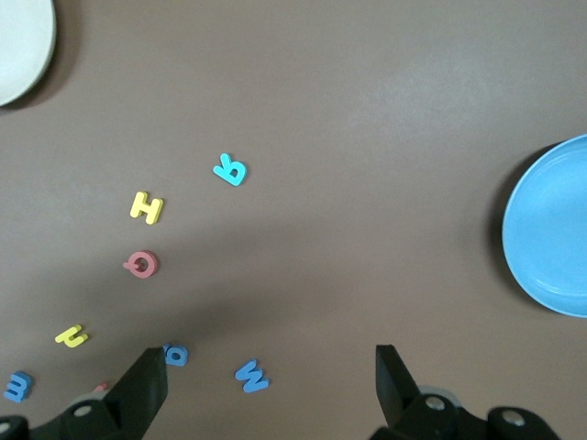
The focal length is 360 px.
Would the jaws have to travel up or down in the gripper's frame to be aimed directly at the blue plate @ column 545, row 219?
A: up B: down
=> A: up
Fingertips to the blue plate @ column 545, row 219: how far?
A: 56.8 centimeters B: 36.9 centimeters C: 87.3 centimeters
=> B: 36.9 centimeters
